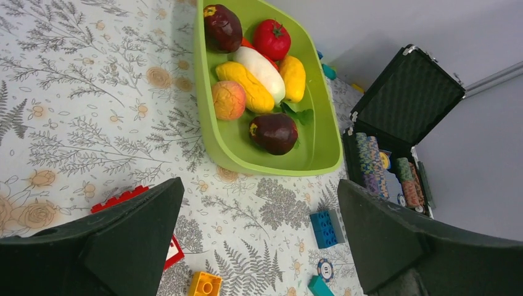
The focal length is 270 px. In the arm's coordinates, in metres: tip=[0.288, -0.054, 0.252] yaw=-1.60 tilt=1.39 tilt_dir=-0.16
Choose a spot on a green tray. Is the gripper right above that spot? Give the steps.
Green tray: pixel (312, 160)
Going straight down, the gripper lands at: (146, 239)
Error right in the picture ≈ 0.281 m
Error up in the picture ≈ 0.177 m
Picture right, in the arm's axes = (cos(yaw), sin(yaw)) = (cos(-1.60), sin(-1.60)) = (-0.029, -1.000)
Picture up, in the arm's axes = (-sin(yaw), cos(yaw)) = (1.000, -0.029)
Move = error right * picture right + error up * picture up = 0.281 * (-0.029, -1.000) + 0.177 * (1.000, -0.029) = (0.169, -0.286) m
New position = tip + move = (0.288, -0.054) + (0.169, -0.286) = (0.457, -0.340) m
Length of the move = sqrt(0.169^2 + (-0.286)^2) = 0.332 m
Lined up (within 0.02 m)? 0.332 >= 0.02, so no
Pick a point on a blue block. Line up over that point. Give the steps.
Blue block: pixel (325, 235)
Going straight down, the gripper lands at: (146, 239)
Error right in the picture ≈ 0.303 m
Error up in the picture ≈ 0.033 m
Picture right, in the arm's axes = (cos(yaw), sin(yaw)) = (cos(-1.60), sin(-1.60)) = (-0.029, -1.000)
Picture up, in the arm's axes = (-sin(yaw), cos(yaw)) = (1.000, -0.029)
Move = error right * picture right + error up * picture up = 0.303 * (-0.029, -1.000) + 0.033 * (1.000, -0.029) = (0.024, -0.304) m
New position = tip + move = (0.288, -0.054) + (0.024, -0.304) = (0.312, -0.358) m
Length of the move = sqrt(0.024^2 + (-0.304)^2) = 0.305 m
Lined up already (within 0.02 m)? 0.305 >= 0.02, so no
